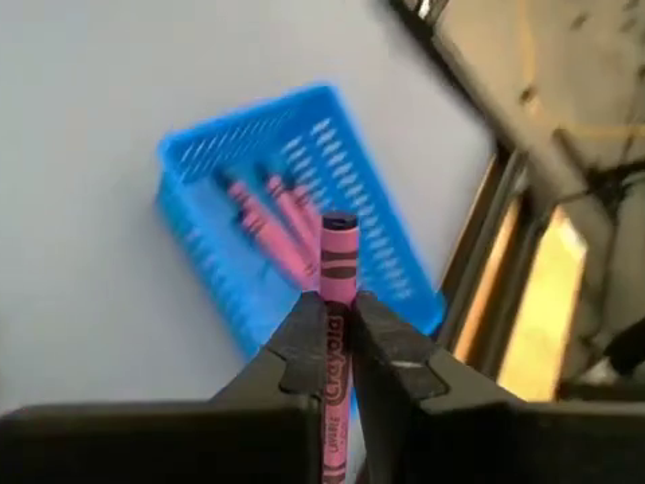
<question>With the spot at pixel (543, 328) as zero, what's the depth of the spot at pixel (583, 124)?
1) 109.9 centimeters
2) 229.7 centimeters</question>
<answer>2</answer>
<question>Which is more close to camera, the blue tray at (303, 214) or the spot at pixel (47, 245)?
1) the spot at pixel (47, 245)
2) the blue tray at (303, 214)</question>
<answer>1</answer>
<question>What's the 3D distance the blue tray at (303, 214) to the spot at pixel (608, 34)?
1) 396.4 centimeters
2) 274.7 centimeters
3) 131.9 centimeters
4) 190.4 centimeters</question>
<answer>1</answer>
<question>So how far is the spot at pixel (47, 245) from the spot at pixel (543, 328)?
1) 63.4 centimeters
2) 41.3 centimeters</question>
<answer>2</answer>
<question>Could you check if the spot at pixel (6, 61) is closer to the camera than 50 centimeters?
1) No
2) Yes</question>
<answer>2</answer>
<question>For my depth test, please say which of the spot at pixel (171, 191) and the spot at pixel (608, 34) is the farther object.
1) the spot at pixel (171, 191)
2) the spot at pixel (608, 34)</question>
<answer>2</answer>
